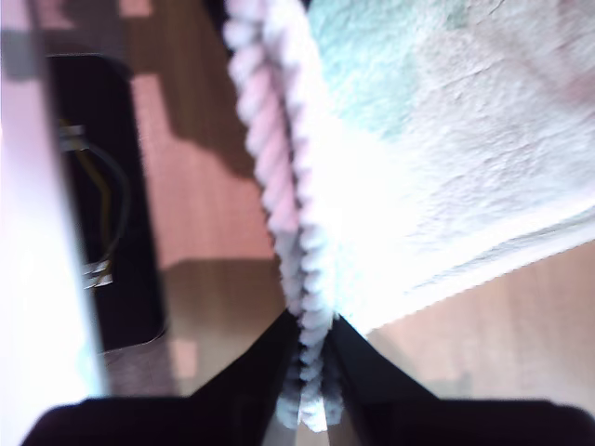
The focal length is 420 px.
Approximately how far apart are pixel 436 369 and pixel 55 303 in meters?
0.18

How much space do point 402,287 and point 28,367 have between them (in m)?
0.16

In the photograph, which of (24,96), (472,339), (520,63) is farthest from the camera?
(472,339)

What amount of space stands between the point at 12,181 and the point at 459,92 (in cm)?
18.4

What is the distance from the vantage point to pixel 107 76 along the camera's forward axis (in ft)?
0.56

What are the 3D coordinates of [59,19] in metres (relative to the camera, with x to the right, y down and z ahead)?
(-0.096, -0.081, 0.165)

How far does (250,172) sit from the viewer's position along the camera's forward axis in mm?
187

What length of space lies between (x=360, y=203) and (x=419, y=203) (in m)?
0.03

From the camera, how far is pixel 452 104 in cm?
18.3

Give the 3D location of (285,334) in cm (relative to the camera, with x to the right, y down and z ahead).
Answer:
(-0.5, 2.7, 10.5)

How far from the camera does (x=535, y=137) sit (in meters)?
0.19

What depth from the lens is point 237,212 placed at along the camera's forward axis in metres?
0.19

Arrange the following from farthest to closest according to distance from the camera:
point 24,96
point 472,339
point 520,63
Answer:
point 472,339, point 520,63, point 24,96

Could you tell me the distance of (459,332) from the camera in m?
0.22

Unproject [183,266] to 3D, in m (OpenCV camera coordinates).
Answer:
(-0.052, 0.018, 0.180)

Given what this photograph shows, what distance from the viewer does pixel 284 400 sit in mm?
91

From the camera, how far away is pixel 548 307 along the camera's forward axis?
0.776 feet

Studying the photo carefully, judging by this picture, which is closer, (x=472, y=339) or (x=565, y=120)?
(x=565, y=120)

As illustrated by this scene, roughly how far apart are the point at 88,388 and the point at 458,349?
0.18 meters

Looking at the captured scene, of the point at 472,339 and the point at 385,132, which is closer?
the point at 385,132

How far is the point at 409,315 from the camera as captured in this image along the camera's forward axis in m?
0.21

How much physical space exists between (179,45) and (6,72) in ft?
0.21
